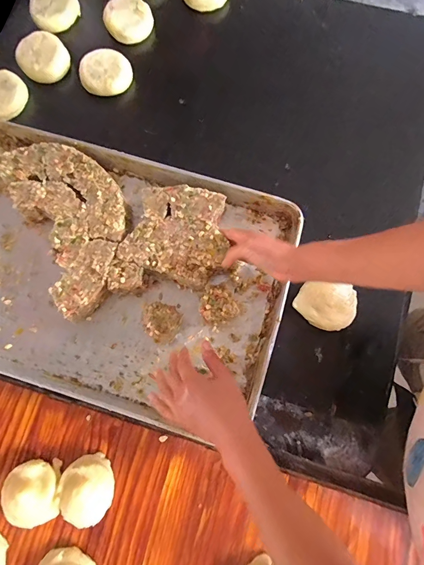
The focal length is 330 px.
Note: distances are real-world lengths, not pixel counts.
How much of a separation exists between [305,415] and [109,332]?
35.1cm

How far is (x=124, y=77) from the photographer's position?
63.7 centimetres

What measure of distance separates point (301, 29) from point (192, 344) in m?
0.72

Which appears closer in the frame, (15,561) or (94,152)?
(15,561)

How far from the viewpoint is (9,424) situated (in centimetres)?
48.9

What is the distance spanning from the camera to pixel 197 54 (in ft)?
2.44

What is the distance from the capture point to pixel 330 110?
709mm

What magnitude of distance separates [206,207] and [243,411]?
0.32 meters

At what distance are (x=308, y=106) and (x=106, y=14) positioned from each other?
0.47 metres

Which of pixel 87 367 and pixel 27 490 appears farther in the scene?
pixel 87 367

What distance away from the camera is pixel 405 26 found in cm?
69.7

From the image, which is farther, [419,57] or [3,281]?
[419,57]

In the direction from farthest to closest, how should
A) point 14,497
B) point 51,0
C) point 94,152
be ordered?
point 51,0, point 94,152, point 14,497

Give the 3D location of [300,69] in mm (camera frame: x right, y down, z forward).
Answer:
(197, -472, 725)

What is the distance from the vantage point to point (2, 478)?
1.527 ft

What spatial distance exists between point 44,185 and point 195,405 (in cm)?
44.0

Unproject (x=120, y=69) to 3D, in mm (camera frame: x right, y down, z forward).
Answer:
(-177, -412, 635)

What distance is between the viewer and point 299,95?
0.72m

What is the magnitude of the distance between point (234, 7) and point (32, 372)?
2.757 feet

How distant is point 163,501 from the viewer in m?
0.47

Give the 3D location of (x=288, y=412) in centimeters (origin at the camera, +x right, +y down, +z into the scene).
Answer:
(12.6, 21.3, 53.6)

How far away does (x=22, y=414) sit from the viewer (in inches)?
19.51

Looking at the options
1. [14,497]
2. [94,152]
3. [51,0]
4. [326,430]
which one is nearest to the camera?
[14,497]
